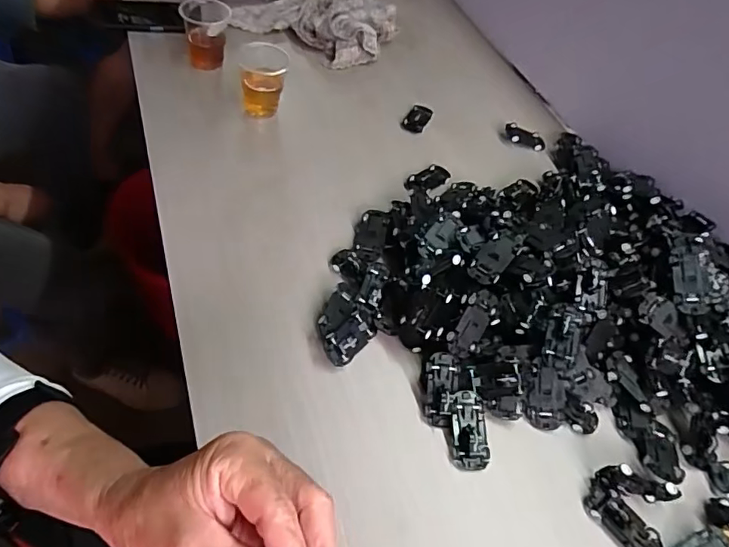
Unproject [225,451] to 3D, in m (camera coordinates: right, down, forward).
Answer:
(-0.068, 0.087, 0.241)

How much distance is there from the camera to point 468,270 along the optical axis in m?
0.499

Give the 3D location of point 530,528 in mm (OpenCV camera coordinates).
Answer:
(135, 208, 420)

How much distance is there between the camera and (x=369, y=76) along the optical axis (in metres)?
0.776

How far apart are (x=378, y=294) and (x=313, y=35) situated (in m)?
0.477

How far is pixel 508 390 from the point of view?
1.497 feet

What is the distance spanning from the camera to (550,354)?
474 millimetres

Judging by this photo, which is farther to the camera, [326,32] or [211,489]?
[326,32]

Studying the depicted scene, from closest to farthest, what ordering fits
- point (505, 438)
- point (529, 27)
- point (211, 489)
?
point (211, 489)
point (505, 438)
point (529, 27)

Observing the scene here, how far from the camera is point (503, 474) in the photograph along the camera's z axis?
439mm

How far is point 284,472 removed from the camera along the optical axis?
25.1 cm

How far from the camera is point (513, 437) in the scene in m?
0.457

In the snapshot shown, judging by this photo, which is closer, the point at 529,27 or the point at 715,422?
the point at 715,422

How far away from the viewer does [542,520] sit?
0.426m

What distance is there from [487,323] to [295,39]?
556mm

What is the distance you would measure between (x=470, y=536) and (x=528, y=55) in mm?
1372

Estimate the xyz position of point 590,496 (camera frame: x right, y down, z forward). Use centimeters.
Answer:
(19.0, 18.8, 43.9)

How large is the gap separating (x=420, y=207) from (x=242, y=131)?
9.88 inches

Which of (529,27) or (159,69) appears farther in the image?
(529,27)

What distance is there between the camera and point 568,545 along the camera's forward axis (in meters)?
0.417

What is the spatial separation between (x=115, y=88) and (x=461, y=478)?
3.679 ft

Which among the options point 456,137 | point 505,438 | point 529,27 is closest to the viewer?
point 505,438

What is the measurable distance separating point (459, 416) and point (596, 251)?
0.218 metres
